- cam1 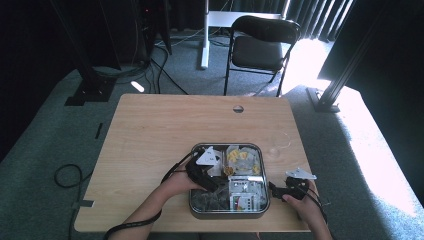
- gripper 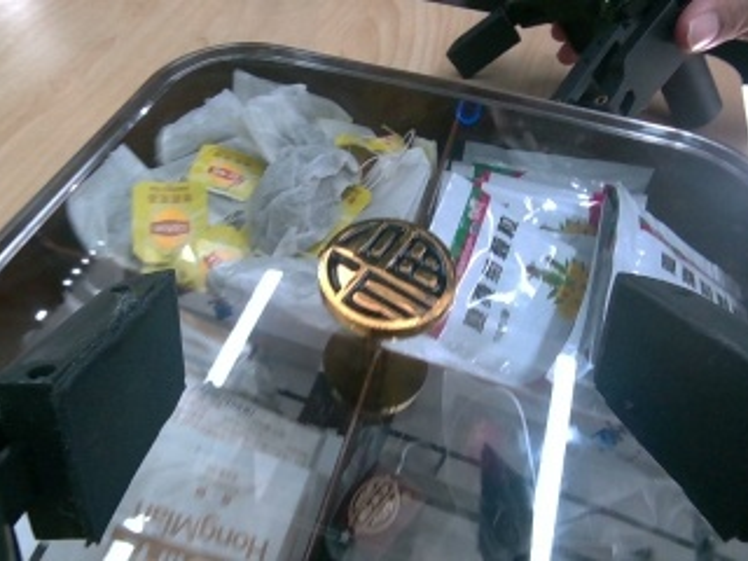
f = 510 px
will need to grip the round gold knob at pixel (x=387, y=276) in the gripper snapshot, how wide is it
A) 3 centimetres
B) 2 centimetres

A

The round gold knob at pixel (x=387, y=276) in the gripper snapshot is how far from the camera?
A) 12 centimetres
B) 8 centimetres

A

